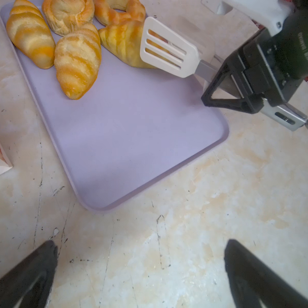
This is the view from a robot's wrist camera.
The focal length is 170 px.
Left/right offset of the lilac tray at x=130, y=133 with respect to the end effector? Tell me briefly. -> For the lilac tray at x=130, y=133: 12 mm left.
Along the line the hand is pointing, how far ahead of the fingertips does the lilac tray at x=130, y=133 lie? Tell me briefly. -> 187 mm from the fingertips.
